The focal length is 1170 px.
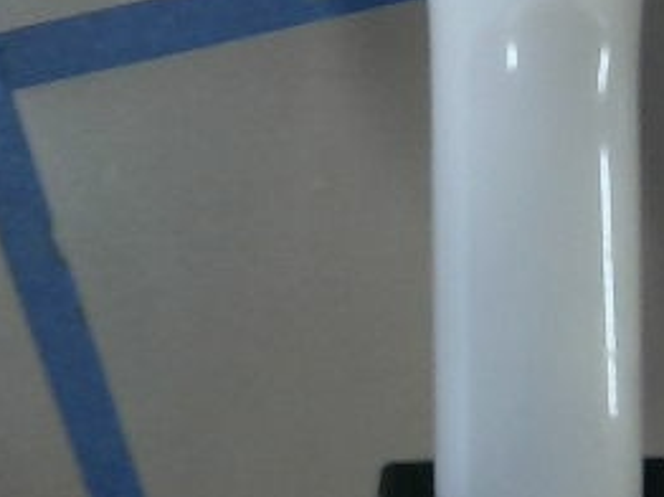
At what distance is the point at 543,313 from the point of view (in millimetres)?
126

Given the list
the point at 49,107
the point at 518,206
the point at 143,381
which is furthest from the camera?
the point at 143,381

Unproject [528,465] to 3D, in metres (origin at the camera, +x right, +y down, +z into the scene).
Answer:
(0.021, 0.023, 0.129)

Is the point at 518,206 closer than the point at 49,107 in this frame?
Yes

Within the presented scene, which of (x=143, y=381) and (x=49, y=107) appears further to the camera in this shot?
(x=143, y=381)

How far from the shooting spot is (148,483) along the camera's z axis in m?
0.230

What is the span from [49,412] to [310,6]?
89mm

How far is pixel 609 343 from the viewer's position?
0.127m

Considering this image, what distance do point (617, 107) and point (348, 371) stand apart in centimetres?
11.0

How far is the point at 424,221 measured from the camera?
211mm

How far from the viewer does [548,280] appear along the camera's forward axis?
0.125 metres

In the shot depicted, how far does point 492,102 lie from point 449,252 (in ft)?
0.060

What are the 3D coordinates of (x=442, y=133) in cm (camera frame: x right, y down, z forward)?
(1.2, -1.3, 13.0)

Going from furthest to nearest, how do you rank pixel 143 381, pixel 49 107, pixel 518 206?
pixel 143 381 > pixel 49 107 > pixel 518 206

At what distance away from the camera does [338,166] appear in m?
0.206

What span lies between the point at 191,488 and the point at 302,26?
91 mm

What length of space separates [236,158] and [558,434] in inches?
3.72

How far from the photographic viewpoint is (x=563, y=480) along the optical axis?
129mm

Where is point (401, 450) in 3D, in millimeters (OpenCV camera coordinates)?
(14, 38, 230)

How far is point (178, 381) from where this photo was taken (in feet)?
0.729

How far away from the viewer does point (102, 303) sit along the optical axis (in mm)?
215

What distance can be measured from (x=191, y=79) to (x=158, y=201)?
0.075 feet
